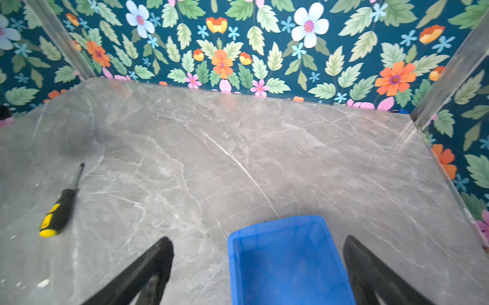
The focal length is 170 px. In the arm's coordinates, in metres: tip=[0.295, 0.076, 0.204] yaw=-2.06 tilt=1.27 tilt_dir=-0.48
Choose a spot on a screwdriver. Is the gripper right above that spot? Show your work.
Screwdriver: at (56, 217)
Going straight down, the gripper lands at: (259, 296)
Error right in the image ~ -0.335 m
Error up in the image ~ 0.098 m
Image right, in the arm's axes = (cos(yaw), sin(yaw)) = (cos(-2.06), sin(-2.06)) = (-0.470, -0.883)
Image up, in the arm's axes = (-sin(yaw), cos(yaw)) = (0.883, -0.470)
Move = error right * image right + error up * image up = -0.335 * (-0.470, -0.883) + 0.098 * (0.883, -0.470) = (0.244, 0.250) m
New position = tip + move = (0.295, 0.076) + (0.244, 0.250) = (0.539, 0.326) m
Distance to move = sqrt(0.244**2 + 0.250**2) = 0.349 m
Lined up (within 0.02 m)? 0.349 >= 0.02, so no
